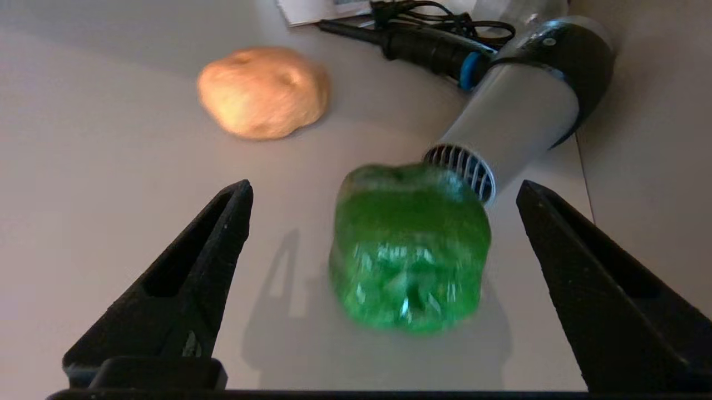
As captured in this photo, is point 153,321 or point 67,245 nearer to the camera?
point 153,321

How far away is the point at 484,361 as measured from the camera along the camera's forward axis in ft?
0.568

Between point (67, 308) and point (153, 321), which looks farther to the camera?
point (67, 308)

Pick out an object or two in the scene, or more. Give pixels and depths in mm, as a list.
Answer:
- bell pepper (408, 247): 148 mm
- hair dryer (518, 119): 227 mm

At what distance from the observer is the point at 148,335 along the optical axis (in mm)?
64

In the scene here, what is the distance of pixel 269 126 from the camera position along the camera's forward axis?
25.7cm

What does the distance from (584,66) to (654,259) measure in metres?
0.135

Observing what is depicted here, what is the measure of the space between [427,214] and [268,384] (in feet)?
0.349

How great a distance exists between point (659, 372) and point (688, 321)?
0.012 metres

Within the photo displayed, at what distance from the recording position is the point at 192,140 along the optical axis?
263 millimetres

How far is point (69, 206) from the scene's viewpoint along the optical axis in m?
0.222

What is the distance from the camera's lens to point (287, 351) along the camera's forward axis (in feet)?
0.564

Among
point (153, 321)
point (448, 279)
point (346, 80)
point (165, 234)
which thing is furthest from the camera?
point (346, 80)

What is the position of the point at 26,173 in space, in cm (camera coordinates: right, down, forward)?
(-22.2, -1.7, 23.7)

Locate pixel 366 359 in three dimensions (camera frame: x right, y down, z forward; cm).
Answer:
(0.4, 7.7, 17.1)

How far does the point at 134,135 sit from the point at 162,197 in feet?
0.220

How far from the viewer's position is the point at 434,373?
0.169m

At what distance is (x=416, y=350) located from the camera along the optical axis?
0.574ft
